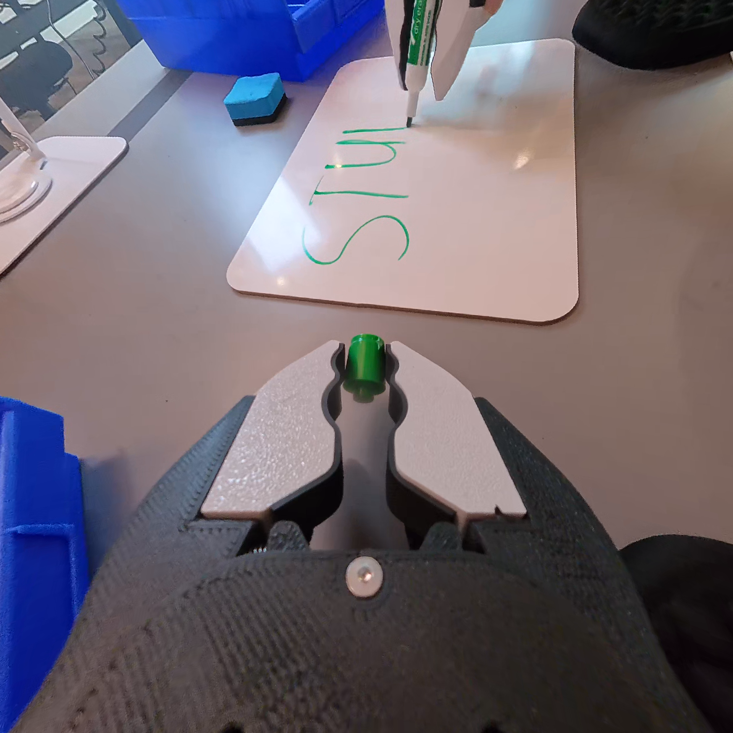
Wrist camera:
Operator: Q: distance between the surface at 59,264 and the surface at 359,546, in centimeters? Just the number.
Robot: 34.4
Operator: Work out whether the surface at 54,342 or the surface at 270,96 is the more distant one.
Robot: surface at 270,96
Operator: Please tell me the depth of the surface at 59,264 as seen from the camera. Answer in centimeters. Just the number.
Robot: 27.1
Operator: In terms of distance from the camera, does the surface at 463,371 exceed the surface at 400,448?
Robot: Yes.
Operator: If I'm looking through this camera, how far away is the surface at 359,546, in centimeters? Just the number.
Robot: 13.8
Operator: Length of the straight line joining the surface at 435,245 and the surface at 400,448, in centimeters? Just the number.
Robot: 16.8
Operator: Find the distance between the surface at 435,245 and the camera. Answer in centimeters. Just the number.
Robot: 20.6
